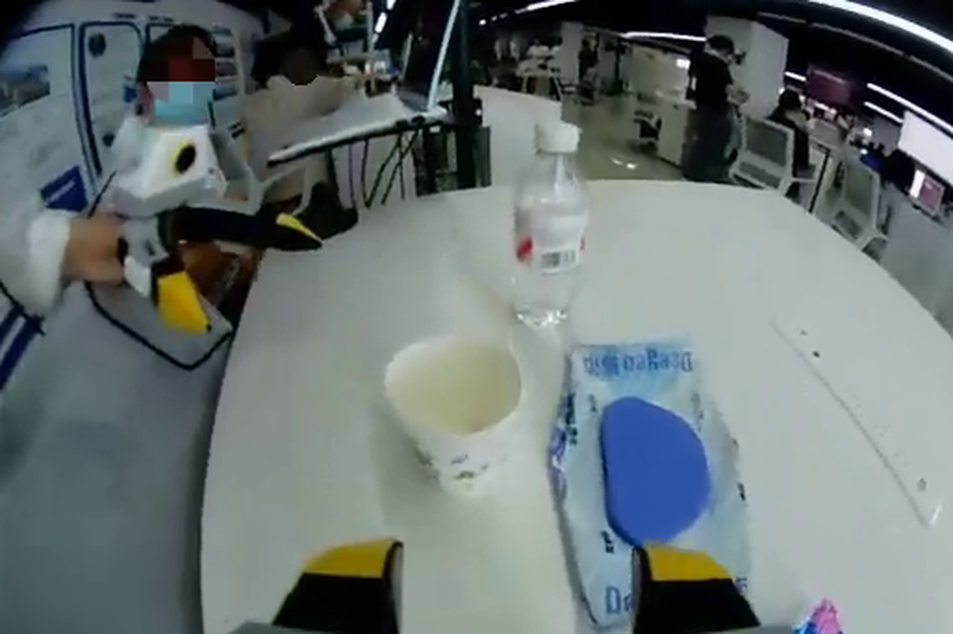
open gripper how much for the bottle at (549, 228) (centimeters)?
5.6 cm.
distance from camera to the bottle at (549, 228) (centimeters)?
27.4 cm.
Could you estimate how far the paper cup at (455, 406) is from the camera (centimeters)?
22.8 cm.
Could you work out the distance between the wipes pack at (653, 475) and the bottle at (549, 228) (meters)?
0.189 m.
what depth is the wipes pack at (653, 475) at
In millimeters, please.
233 mm.
